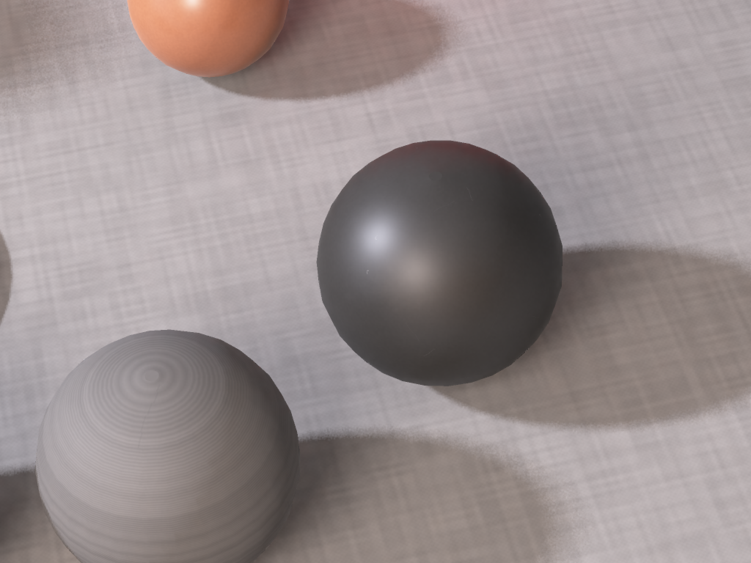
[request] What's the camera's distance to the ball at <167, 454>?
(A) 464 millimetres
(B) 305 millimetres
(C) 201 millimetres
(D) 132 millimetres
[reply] A
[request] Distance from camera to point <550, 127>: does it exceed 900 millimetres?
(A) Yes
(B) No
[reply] B
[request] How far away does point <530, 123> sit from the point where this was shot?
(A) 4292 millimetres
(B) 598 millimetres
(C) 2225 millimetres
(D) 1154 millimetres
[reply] B
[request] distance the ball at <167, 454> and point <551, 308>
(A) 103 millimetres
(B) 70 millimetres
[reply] A
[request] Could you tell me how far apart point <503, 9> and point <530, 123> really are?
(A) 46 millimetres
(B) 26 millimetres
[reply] A
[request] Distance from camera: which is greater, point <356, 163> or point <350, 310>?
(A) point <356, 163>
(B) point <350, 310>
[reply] A
